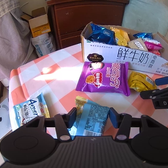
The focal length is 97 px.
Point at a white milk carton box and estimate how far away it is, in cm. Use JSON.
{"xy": [120, 56], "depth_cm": 22.3}
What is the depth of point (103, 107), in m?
0.143
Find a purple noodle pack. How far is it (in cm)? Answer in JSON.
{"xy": [103, 77], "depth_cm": 19.7}
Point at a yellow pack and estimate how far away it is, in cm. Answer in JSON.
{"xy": [141, 81], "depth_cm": 18.8}
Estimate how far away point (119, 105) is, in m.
0.193
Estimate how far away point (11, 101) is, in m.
0.183
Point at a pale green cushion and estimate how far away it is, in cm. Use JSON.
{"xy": [146, 17], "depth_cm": 36.5}
